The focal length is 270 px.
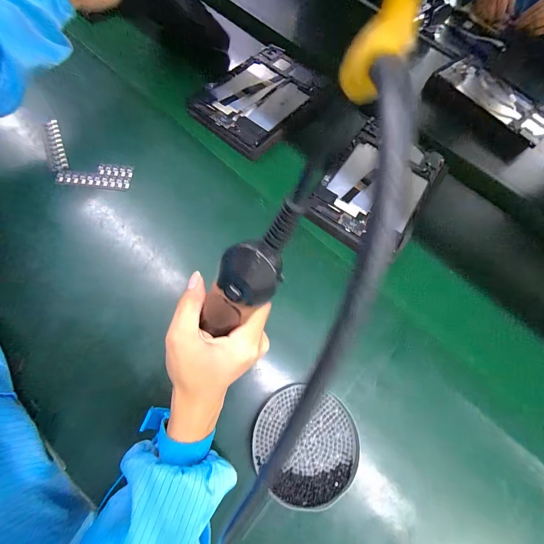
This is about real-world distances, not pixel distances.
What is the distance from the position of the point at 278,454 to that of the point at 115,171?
1.400 ft

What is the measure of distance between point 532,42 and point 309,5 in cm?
56.3

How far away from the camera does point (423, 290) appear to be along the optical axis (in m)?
0.43

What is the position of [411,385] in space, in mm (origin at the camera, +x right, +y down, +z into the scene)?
(209, 170, 400)

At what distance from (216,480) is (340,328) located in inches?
11.50

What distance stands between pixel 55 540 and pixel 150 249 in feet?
1.50

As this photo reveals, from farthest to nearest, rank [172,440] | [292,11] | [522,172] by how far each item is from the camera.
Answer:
[292,11], [522,172], [172,440]

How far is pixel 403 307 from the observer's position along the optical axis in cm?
43.8

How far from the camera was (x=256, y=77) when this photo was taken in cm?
47.4

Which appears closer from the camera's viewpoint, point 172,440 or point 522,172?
point 172,440

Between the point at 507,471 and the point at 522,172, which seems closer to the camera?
the point at 507,471

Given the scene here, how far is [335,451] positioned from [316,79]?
57.3cm

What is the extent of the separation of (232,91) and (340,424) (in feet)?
1.71

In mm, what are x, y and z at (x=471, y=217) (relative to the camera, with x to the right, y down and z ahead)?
(380, -104, 509)

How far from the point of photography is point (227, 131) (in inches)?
16.71

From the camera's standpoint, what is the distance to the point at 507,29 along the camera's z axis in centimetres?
63.7

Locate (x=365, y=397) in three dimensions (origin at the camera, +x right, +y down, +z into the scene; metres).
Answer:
(0.142, 0.191, 0.407)

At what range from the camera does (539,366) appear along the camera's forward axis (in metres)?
0.36

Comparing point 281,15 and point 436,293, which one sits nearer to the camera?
point 436,293

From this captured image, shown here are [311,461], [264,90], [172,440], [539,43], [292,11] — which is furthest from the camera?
[292,11]

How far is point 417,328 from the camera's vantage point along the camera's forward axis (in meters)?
0.42

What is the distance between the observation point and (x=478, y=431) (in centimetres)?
34.9

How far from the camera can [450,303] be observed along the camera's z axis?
41.5 centimetres
